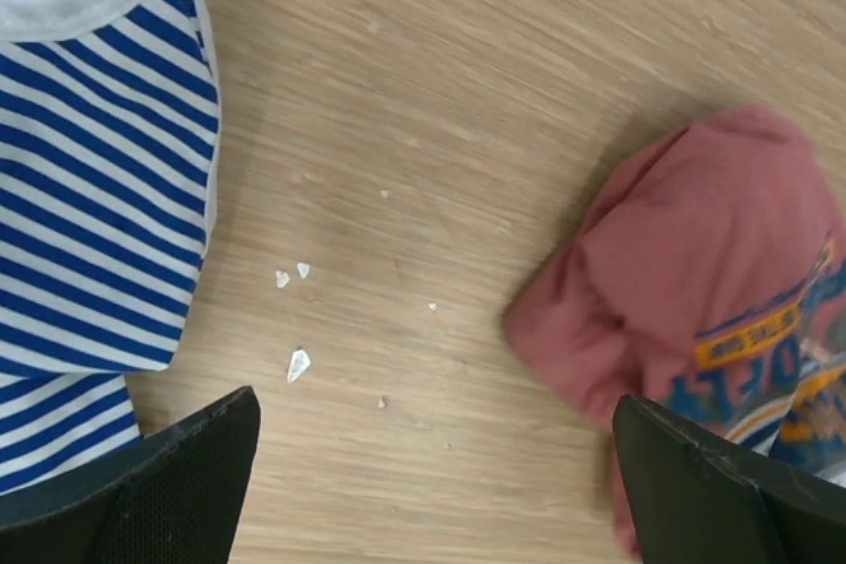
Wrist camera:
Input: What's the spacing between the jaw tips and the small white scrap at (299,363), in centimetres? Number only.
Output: 14.8
